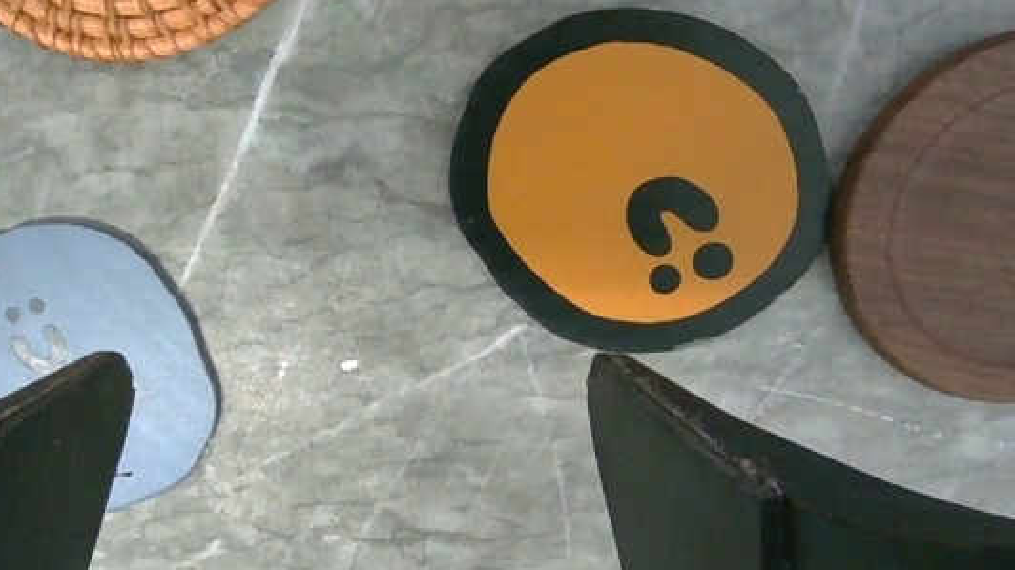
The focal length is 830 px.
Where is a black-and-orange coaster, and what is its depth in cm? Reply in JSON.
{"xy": [640, 168], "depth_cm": 19.9}
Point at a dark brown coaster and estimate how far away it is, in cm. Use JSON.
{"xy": [1006, 244], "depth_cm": 19.3}
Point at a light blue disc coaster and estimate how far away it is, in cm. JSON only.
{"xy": [44, 292], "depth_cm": 21.9}
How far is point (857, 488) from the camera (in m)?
0.081
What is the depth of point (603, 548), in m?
0.227
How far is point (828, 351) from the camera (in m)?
0.209
